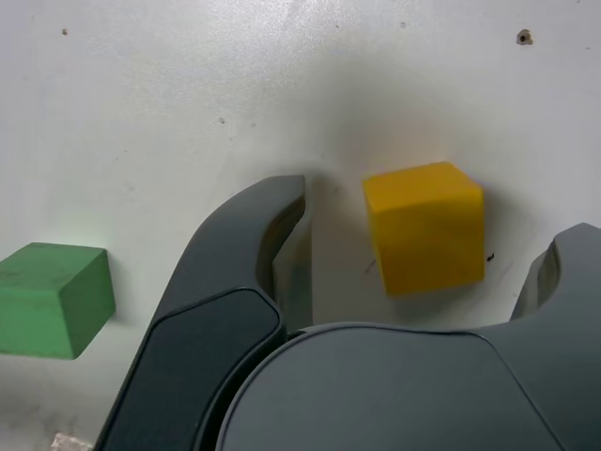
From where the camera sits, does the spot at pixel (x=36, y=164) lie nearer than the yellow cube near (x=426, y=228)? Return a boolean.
False
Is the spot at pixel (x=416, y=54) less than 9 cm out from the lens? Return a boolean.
False
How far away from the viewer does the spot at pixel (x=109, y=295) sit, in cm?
Approx. 19.7 cm.
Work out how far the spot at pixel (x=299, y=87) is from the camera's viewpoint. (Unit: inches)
Approx. 5.9 in.
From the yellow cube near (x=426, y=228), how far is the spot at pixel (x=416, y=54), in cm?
Approx. 6.8 cm.
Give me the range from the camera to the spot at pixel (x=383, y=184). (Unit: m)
Approx. 0.147 m.
